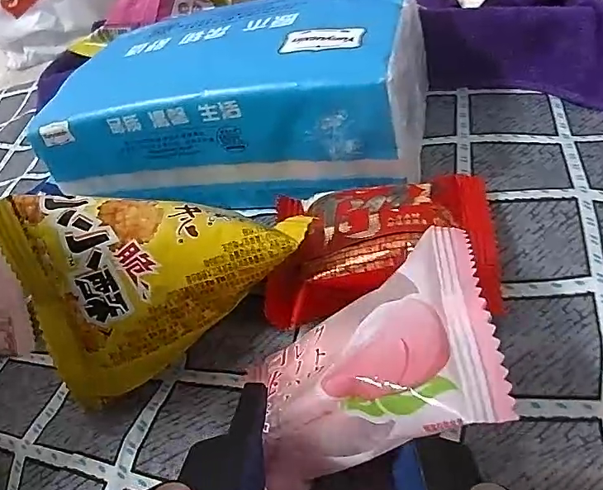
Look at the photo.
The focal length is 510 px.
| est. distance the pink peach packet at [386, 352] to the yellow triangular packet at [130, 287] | 7.1 centimetres. |
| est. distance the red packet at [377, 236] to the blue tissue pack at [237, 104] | 6.3 centimetres. |
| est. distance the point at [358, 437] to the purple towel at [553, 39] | 18.8 centimetres. |
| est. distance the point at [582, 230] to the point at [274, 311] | 10.0 centimetres. |
